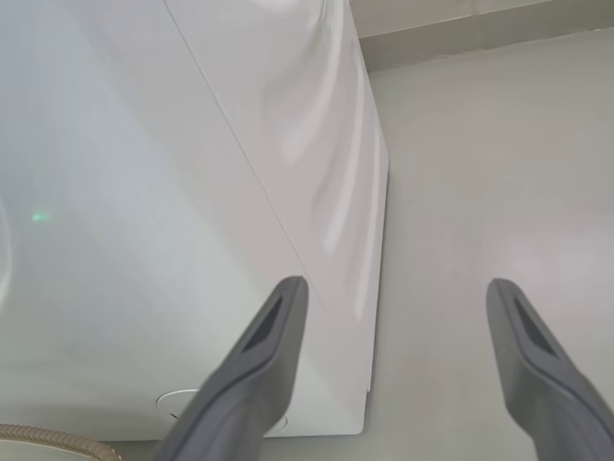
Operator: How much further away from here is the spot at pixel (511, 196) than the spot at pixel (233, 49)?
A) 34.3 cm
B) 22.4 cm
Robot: A)
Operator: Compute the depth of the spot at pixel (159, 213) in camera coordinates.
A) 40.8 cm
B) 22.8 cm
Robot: B)
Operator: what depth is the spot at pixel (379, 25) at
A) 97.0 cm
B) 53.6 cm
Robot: A)
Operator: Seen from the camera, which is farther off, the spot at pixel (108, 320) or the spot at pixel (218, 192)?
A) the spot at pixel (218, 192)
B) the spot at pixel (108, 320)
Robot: B)
